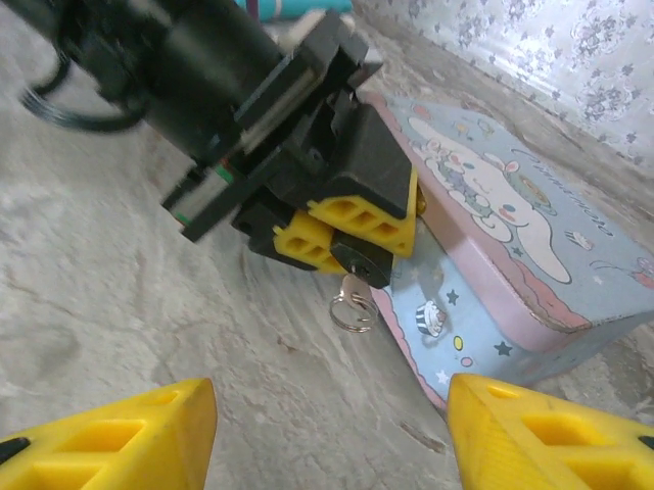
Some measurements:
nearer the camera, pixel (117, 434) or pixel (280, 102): pixel (117, 434)
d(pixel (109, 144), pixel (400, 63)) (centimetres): 41
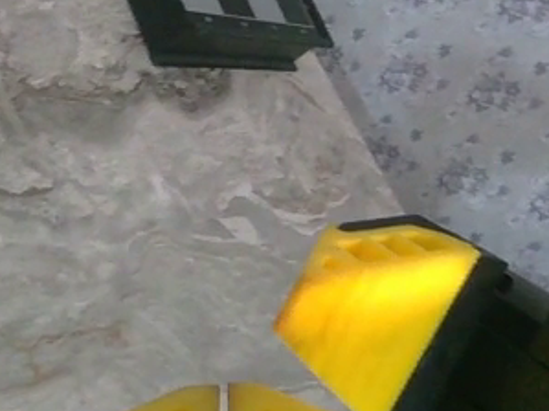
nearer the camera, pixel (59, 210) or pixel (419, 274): pixel (419, 274)
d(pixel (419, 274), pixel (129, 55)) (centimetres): 31
